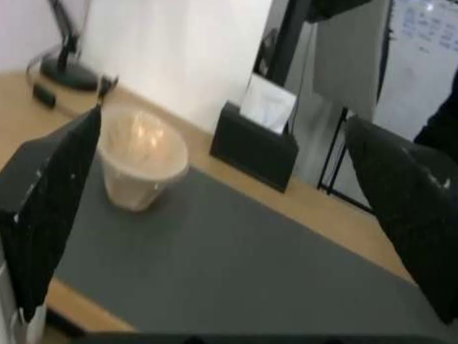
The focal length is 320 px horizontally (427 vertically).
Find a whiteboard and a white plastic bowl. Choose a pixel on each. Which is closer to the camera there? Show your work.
Whiteboard: pixel (434, 26), depth ≈ 238.0 cm
White plastic bowl: pixel (142, 150), depth ≈ 56.7 cm
Compare the depths: 56.7 < 238.0
Answer: white plastic bowl
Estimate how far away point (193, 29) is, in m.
0.93
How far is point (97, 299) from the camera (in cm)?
31.9
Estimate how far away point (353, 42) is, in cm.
179.0
